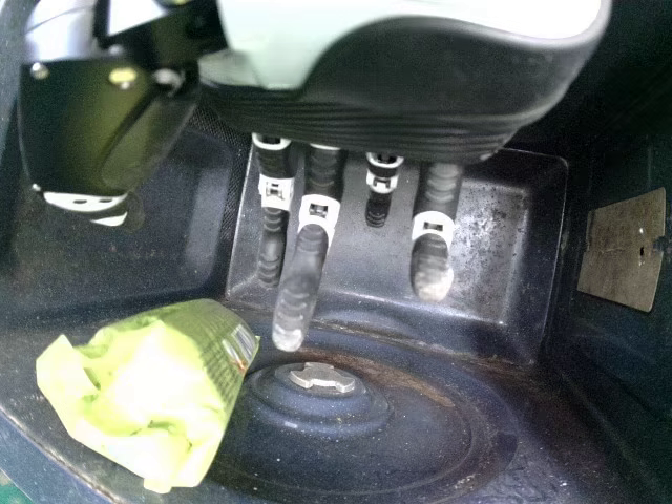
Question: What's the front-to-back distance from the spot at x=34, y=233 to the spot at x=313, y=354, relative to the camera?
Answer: 0.094 metres

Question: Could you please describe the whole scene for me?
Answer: A robotic hand with black ribbed fingers and white bands reaches in from the top of the view. Below it is a dark, scuffed interior with a recessed area and a round raised part that has a metallic piece at its centre. A light green package rests at the lower left, and a flat brownish plate is on the right-hand side.

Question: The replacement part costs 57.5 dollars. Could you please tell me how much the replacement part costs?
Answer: The replacement part costs 57.5 dollars.

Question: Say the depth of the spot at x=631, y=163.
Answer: 0.169 metres

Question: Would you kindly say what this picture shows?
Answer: A black robotic hand with several ribbed fingers hangs over a dark, worn surface with a crumpled bright green package lying on it.

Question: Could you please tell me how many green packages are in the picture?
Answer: Just one

